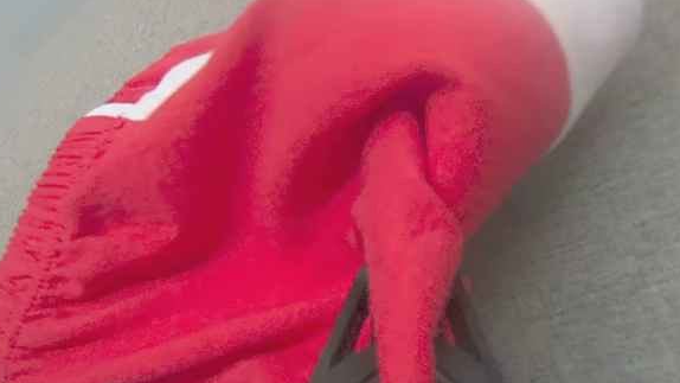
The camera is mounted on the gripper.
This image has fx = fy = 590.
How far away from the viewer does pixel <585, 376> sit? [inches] around 4.0 in
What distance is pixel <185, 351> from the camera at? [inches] around 5.1 in
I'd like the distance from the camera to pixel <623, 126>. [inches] around 4.5 in
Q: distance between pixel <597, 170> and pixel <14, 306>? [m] around 0.133 m
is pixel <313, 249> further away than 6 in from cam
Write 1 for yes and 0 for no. 0
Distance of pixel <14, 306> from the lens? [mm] around 141 mm
